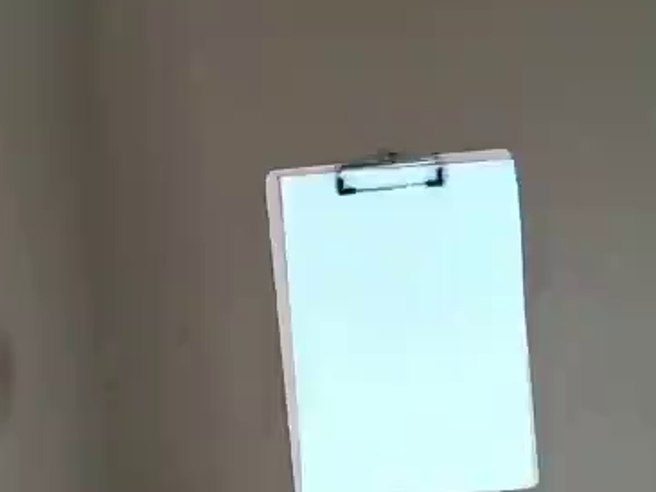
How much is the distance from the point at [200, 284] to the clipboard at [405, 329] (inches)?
7.5 in
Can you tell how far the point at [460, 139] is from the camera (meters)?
0.657 m
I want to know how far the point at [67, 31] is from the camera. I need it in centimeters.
61.9 cm
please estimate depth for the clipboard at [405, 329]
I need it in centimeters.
64.1 cm
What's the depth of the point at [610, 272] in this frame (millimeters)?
667 mm
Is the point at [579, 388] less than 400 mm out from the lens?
no
